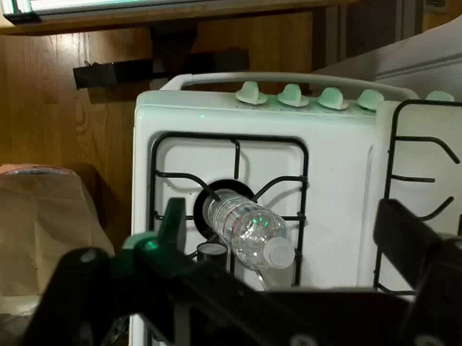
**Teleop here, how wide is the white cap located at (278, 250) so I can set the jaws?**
0.029 meters

